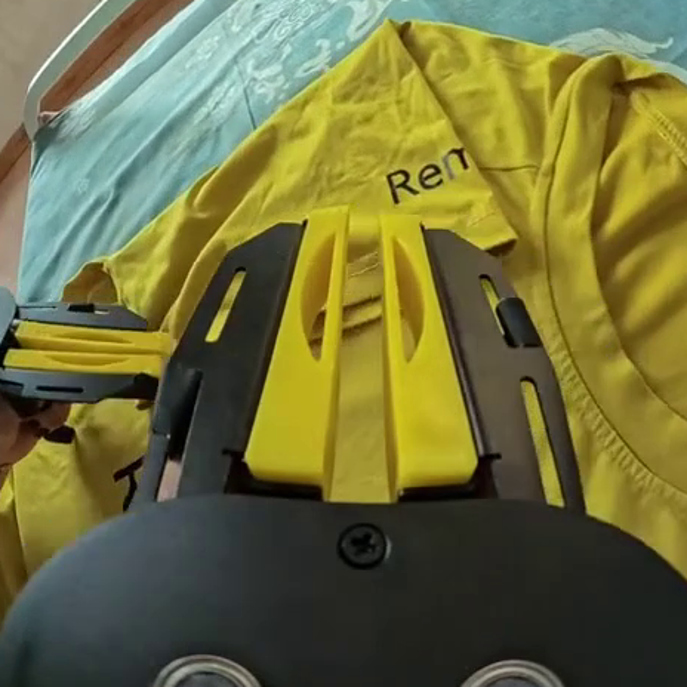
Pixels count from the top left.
Input: For this image, determine the depth of the spot at pixel (68,481). [cm] A rough figure will do.
Output: 34 centimeters
Input: Please compare the spot at pixel (206,218) and the spot at pixel (36,339) and say which is nearer to the camera.
Output: the spot at pixel (36,339)
Input: What's the camera depth reading for the spot at pixel (9,43) (cm)? A rough figure will do.
Output: 177 centimeters
Input: Need to know the nearer one: the spot at pixel (545,299) or the spot at pixel (61,96).
Output: the spot at pixel (545,299)
Input: Could you estimate how far the spot at pixel (629,425) is from the camera (cm)? A rough figure will do.
Output: 17 centimeters
